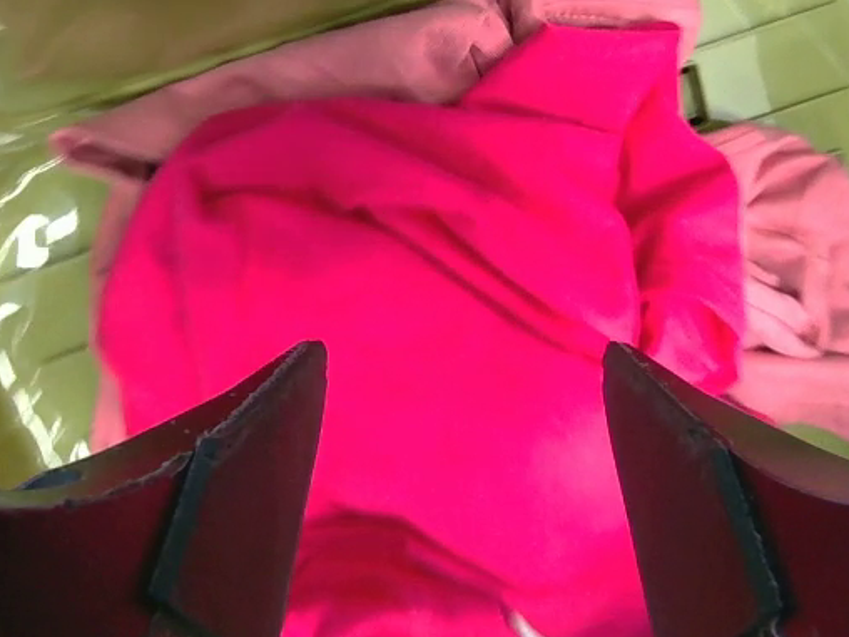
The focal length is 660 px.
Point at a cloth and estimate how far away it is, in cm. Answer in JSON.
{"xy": [468, 246], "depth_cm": 17.1}
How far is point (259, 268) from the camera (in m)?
0.166
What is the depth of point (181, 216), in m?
0.160
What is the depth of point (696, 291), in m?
0.180
